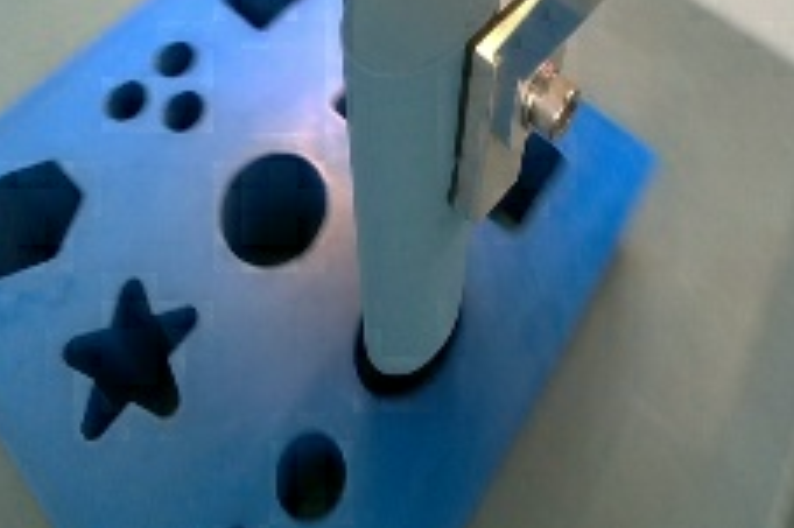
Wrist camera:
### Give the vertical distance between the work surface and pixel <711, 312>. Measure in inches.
It's 0 in up.

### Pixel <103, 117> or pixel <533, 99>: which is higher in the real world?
Pixel <533, 99> is higher.

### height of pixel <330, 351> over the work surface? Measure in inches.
Its height is 2 in.

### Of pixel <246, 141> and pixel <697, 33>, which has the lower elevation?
Pixel <697, 33> is lower.

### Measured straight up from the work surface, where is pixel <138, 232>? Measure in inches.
Its height is 2 in.

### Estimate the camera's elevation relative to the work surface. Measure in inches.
It's 9 in up.

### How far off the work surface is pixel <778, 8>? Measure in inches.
Its height is 7 in.

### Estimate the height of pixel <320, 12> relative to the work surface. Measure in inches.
Its height is 2 in.

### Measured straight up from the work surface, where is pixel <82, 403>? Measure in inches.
Its height is 2 in.

